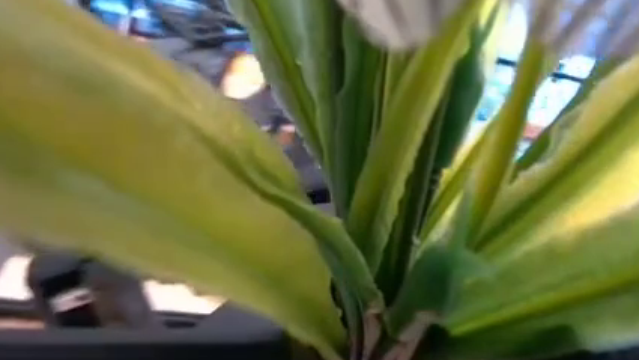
Query: Distance of point 636,158 from camera < 0.09 m? Reply YES or NO.
Result: YES.
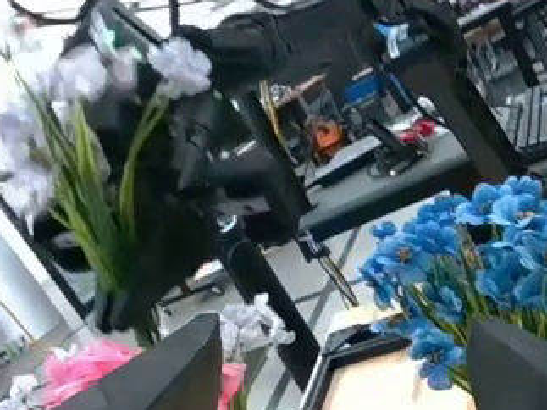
Query: Distance of point 138,290 from camera < 0.47 m? Reply YES or NO.
Result: YES.
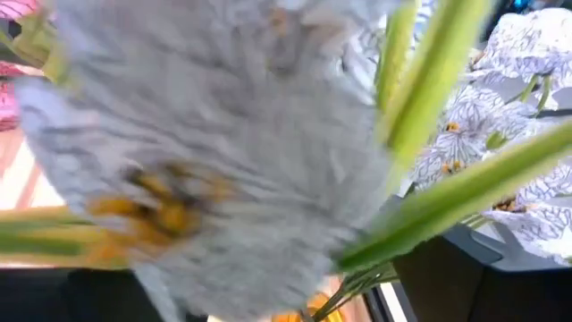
Query: Distance of point 300,60 from camera < 0.078 m? Reply YES or NO.
Result: YES.
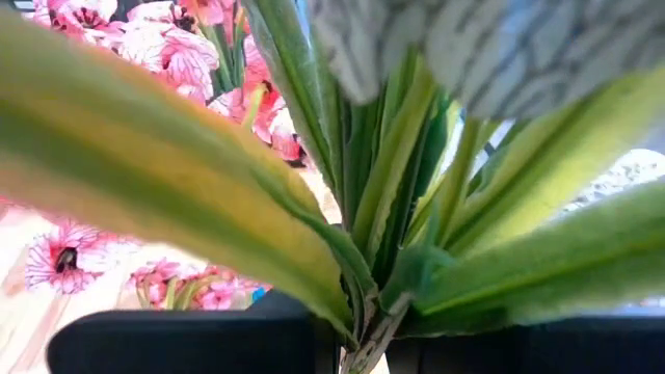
Query: Distance of point 239,301 from camera < 0.6 m? Reply YES or NO.
Result: YES.
